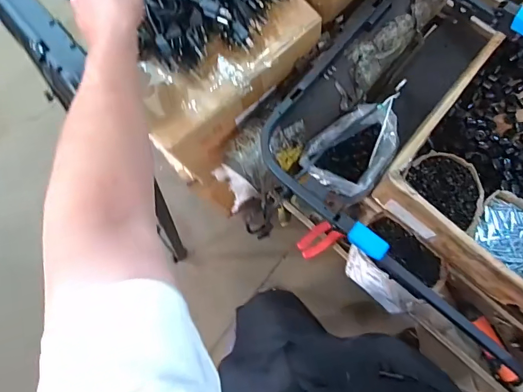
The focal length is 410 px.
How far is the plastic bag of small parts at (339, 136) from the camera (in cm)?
78.5
